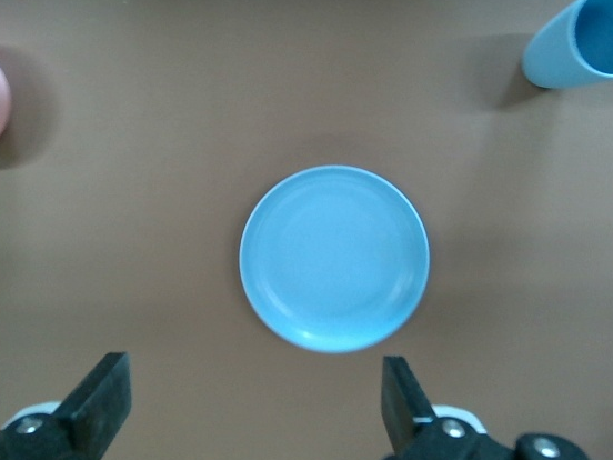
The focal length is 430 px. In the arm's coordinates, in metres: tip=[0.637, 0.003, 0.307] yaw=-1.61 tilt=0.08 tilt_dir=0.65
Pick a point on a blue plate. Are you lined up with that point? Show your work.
Blue plate: pixel (333, 258)
Going straight down, the gripper lands at: (289, 247)
Offset right in the image ≈ 0.049 m
Offset up in the image ≈ -0.012 m
Image right, in the arm's axes = (cos(yaw), sin(yaw)) = (cos(-1.61), sin(-1.61)) = (-0.039, -0.999)
Image up, in the arm's axes = (-sin(yaw), cos(yaw)) = (0.999, -0.039)
Move = offset right × image right + offset up × image up = 0.049 × (-0.039, -0.999) + (-0.012) × (0.999, -0.039) = (-0.014, -0.048) m
Target = tip + move = (0.637, 0.003) + (-0.014, -0.048) = (0.623, -0.045) m
Length of the move = √((-0.014)² + (-0.048)²) = 0.050 m
Lined up (within 0.02 m)? 0.050 ≥ 0.02, so no
